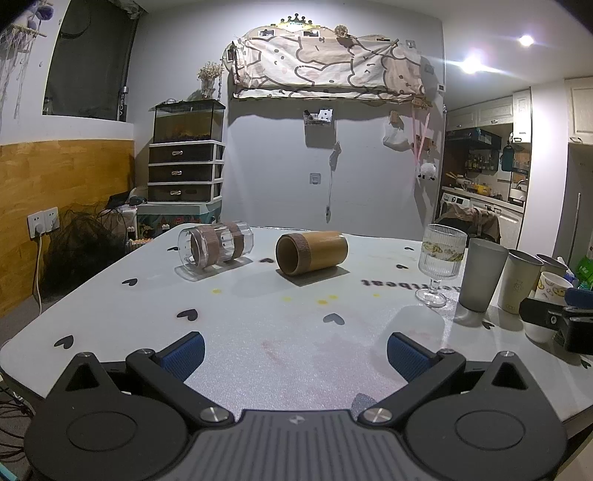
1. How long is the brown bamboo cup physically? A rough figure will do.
about 14 centimeters
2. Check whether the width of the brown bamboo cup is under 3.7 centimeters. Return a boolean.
false
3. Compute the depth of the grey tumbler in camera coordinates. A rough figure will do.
about 36 centimeters
